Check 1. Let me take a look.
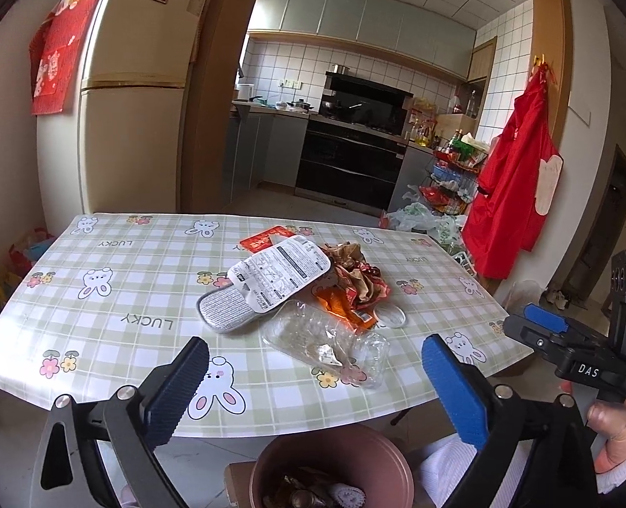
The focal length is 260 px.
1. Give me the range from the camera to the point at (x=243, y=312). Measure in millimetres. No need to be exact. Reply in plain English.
The camera is 398 mm from the point at (x=243, y=312).
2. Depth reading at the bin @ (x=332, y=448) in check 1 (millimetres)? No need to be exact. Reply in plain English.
About 403 mm from the camera.
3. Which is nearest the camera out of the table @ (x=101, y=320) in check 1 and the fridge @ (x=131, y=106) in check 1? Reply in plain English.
Should be the table.
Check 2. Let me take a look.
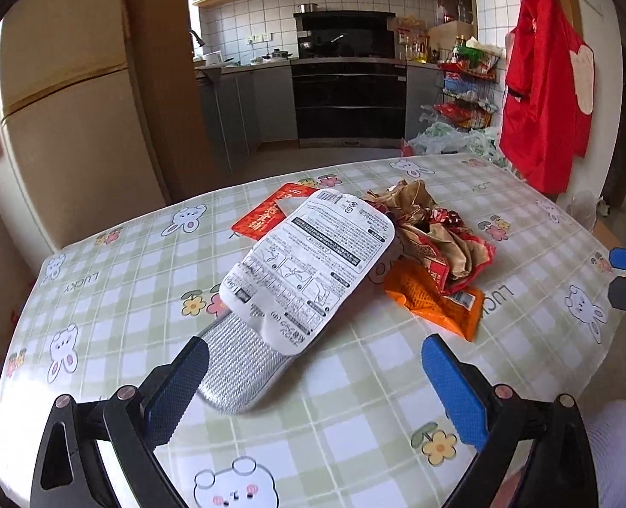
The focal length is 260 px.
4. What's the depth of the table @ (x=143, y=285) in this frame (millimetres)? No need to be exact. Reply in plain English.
Its depth is about 314 mm.
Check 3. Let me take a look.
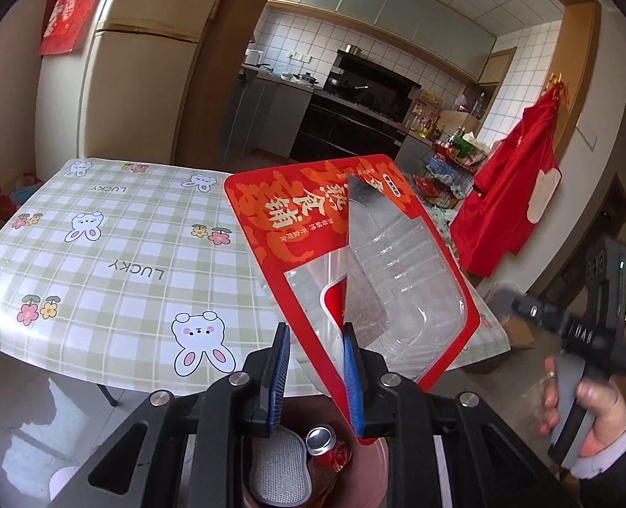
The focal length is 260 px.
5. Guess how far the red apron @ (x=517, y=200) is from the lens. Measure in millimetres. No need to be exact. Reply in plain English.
863 mm.
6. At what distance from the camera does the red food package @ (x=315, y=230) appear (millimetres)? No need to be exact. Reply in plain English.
The depth is 127 mm.
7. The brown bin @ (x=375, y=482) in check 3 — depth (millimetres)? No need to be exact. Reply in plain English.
303 mm from the camera.
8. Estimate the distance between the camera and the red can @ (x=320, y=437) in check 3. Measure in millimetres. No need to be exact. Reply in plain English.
Looks like 365 mm.
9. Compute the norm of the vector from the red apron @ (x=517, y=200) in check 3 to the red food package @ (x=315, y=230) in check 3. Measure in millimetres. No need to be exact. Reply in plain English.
Just about 1163 mm.
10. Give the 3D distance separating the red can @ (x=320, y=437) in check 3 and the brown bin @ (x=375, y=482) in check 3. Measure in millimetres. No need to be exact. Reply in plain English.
Roughly 131 mm in a straight line.
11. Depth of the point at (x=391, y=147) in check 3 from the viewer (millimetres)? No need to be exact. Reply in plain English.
Its depth is about 2161 mm.
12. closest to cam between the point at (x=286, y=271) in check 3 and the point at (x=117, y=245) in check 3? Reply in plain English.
It's the point at (x=286, y=271) in check 3.
